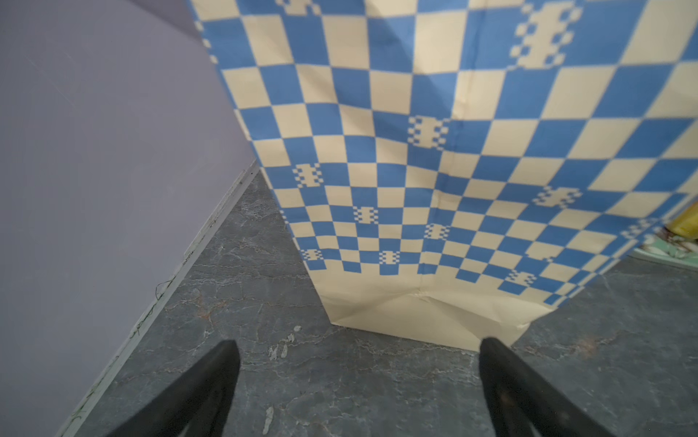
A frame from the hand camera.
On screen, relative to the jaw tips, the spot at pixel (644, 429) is lower.
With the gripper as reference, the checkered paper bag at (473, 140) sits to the right.
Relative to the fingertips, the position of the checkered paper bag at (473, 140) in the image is higher.
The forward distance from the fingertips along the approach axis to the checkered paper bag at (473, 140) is 15 millimetres.
